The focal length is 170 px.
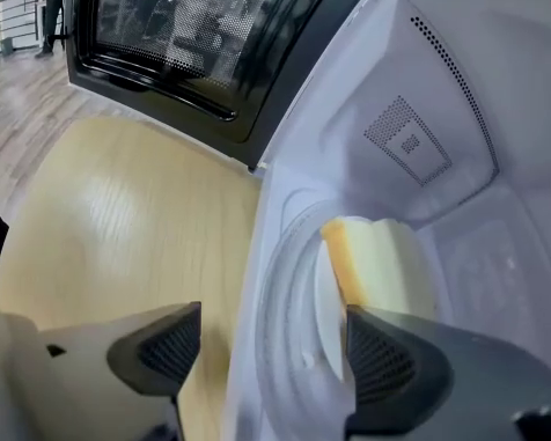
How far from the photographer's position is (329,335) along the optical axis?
9.5 cm

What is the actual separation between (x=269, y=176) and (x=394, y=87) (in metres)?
0.15

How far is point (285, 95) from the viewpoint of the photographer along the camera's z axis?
0.441 ft

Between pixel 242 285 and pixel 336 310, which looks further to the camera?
pixel 242 285

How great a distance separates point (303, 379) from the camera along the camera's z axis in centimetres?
8.5

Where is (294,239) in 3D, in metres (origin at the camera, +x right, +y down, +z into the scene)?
(0.014, 0.014, 0.129)

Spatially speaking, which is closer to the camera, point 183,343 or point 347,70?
point 183,343

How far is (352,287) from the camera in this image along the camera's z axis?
10.4cm

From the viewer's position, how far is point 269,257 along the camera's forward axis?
4.61 inches

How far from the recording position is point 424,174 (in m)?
0.20

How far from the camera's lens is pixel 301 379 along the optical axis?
0.08m

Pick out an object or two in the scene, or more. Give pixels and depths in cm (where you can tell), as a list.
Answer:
- white plate (327, 314): 10.1 cm
- open door (197, 16)

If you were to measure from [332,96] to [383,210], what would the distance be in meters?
0.18

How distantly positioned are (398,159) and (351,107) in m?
0.10

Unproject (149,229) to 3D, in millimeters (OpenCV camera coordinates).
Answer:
(-112, 8, 135)

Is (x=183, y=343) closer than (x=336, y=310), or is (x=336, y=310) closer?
(x=183, y=343)

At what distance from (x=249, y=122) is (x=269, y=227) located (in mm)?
111

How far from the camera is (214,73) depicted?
0.14 m
